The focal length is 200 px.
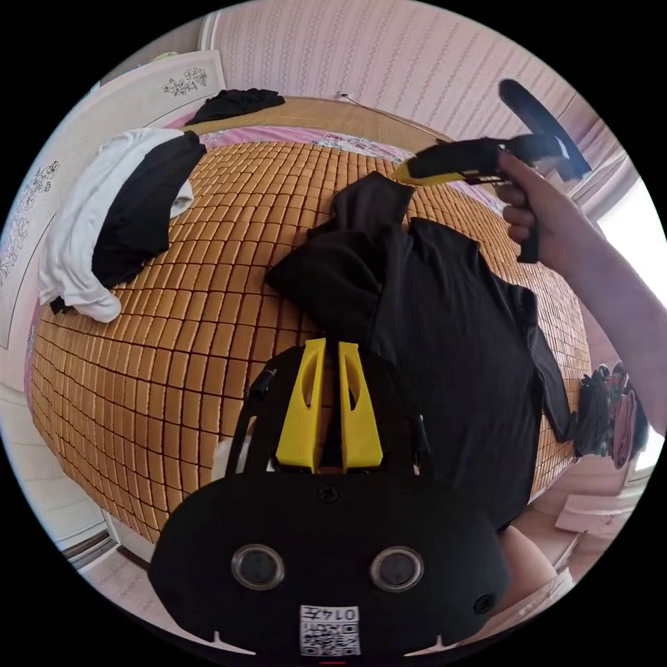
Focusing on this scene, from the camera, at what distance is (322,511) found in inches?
1.61

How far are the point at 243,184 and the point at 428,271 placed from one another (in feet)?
1.235

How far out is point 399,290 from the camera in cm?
24.3

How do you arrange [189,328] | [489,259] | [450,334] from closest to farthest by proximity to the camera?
1. [189,328]
2. [450,334]
3. [489,259]

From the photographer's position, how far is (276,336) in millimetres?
214

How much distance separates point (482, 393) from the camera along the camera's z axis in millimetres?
243

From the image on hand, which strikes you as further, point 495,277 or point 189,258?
point 495,277

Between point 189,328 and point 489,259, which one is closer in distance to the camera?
point 189,328

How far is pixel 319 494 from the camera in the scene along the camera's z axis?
0.046 meters

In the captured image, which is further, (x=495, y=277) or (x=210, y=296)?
(x=495, y=277)

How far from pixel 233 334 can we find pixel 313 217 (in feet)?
0.711

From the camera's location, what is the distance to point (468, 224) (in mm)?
376

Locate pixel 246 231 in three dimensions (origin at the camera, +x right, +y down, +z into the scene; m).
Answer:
(-0.133, -0.162, 0.247)

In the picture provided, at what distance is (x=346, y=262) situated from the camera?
0.719ft

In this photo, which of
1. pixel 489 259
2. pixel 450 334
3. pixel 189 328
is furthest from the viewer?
pixel 489 259

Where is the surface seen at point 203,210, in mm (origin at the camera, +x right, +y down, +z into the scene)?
(-228, -224, 245)

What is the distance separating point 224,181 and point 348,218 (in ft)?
0.896

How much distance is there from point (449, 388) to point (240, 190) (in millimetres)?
478

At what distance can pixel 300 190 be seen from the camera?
29.1 centimetres

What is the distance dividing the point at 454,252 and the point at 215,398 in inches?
17.31

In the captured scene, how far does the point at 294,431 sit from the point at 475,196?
2.767 ft

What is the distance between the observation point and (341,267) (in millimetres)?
218

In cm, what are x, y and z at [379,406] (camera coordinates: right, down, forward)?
(1.8, 2.8, 7.9)
